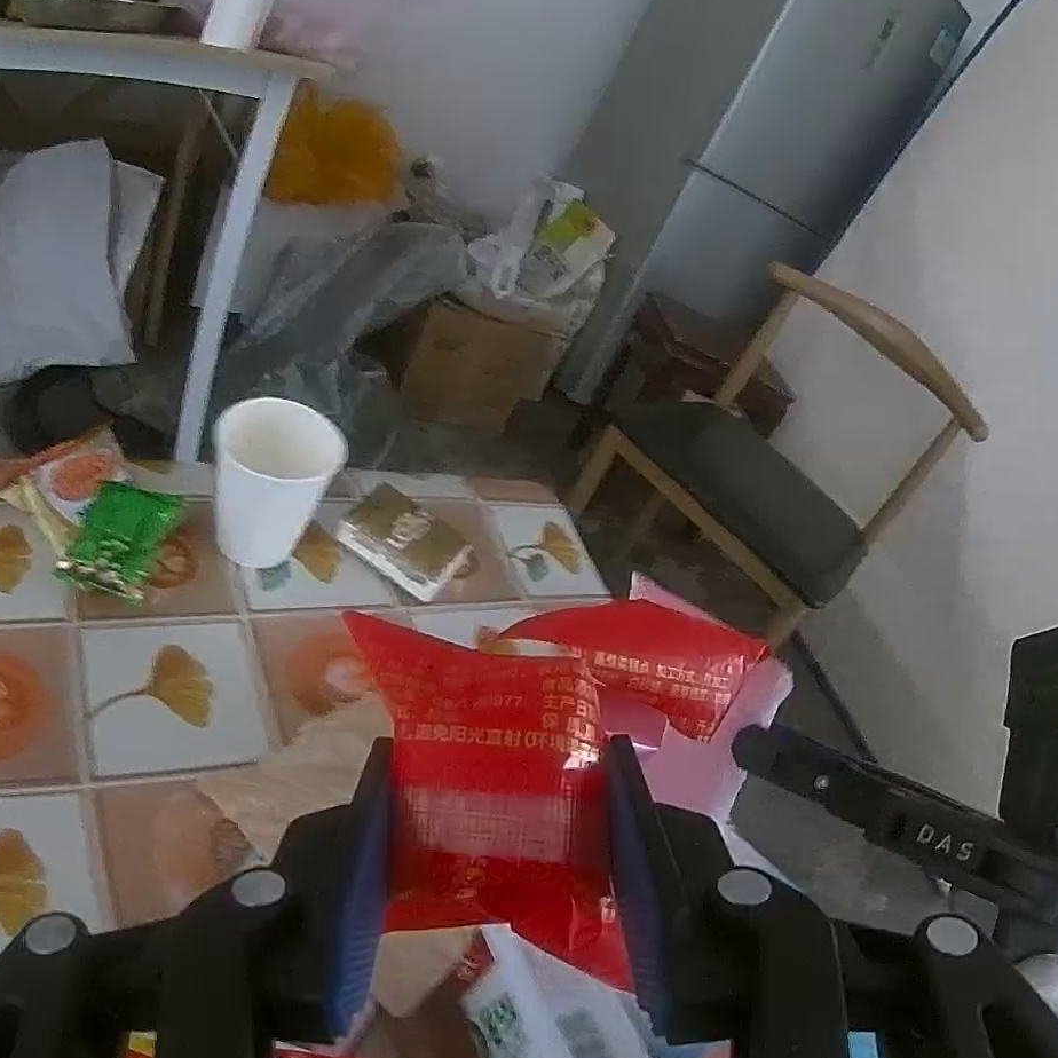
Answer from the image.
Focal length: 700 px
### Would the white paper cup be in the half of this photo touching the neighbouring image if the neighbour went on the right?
No.

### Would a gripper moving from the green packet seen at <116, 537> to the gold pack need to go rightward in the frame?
Yes.

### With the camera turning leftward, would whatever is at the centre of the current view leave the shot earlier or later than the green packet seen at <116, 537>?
Earlier.

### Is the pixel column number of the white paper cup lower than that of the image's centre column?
Yes.

